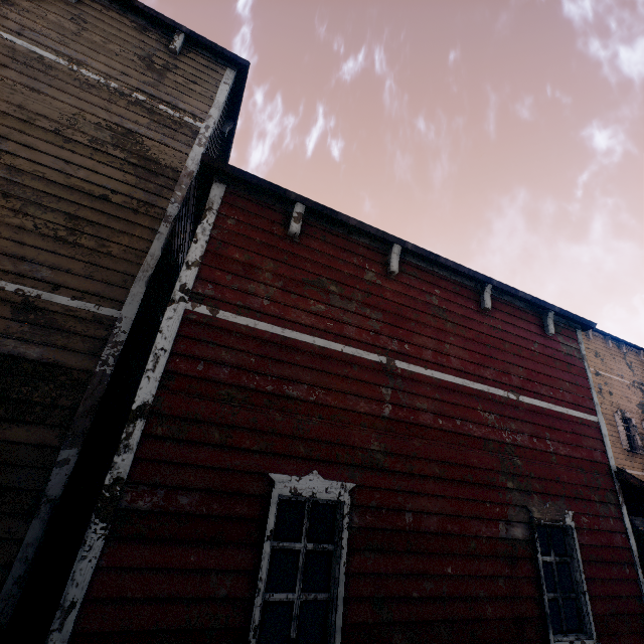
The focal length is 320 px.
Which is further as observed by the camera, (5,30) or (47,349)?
(5,30)

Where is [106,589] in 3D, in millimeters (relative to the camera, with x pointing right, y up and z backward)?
(-1799, -2227, -2684)

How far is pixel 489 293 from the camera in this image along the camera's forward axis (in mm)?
6156

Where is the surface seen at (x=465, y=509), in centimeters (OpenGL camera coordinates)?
(195, -255, -438)

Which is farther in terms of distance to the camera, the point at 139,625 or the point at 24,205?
the point at 24,205

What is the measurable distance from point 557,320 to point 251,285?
6.63m

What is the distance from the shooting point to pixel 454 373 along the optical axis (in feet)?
17.0

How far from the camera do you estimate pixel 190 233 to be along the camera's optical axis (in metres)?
7.75

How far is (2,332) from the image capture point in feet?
12.2

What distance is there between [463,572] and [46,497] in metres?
4.88

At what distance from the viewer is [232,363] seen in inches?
149

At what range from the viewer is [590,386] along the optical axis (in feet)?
21.7

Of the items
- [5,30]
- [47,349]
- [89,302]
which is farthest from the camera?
[5,30]

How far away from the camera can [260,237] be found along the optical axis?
15.0 ft

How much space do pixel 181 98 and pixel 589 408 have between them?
9.89m

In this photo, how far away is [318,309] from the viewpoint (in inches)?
179

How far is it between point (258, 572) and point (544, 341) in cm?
649

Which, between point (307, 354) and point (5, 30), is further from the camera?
point (5, 30)

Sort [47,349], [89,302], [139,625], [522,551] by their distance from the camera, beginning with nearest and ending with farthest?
[139,625] < [47,349] < [89,302] < [522,551]

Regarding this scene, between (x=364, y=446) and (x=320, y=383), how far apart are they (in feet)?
3.16

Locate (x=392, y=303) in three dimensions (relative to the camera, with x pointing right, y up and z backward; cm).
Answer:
(115, 30, -520)

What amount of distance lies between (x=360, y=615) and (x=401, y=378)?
2.74m

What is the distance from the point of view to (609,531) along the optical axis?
5371 millimetres
